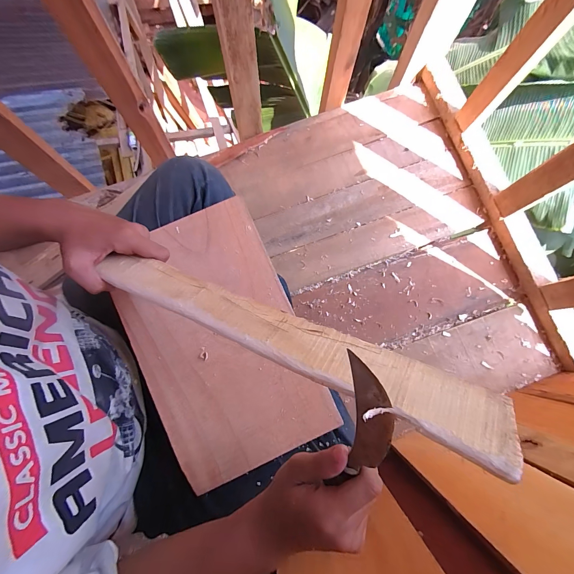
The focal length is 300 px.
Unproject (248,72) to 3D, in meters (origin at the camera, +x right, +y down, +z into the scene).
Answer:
(-0.070, -0.385, 0.543)

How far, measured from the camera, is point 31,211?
0.331 metres

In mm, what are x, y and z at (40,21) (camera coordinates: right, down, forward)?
(-1411, -1520, 1734)

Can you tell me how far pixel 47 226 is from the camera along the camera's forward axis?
33.0 centimetres

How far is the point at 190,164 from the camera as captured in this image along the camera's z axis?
0.431 meters

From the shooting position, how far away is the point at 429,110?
27.84 inches

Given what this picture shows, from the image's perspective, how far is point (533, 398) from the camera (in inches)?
21.07

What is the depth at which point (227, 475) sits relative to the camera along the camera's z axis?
369mm

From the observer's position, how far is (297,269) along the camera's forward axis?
64.6cm

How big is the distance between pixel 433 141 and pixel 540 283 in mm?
381

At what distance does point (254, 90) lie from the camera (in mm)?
585

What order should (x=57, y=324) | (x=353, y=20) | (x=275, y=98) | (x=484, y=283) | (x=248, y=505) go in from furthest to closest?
(x=275, y=98)
(x=484, y=283)
(x=353, y=20)
(x=57, y=324)
(x=248, y=505)

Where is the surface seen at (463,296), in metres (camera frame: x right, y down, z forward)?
(0.372, 0.019, 0.636)

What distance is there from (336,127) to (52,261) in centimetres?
69.0

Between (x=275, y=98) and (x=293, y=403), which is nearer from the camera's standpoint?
(x=293, y=403)

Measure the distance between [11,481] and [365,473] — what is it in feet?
0.808

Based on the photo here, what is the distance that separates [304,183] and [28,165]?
52.7cm

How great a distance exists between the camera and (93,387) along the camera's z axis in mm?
347

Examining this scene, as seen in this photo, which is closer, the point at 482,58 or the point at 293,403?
the point at 293,403

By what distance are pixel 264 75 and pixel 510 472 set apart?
1043 millimetres

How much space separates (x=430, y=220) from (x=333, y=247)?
0.734 ft

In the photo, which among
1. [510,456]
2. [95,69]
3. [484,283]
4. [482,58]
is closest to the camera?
[510,456]

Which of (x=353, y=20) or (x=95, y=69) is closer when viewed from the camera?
(x=95, y=69)
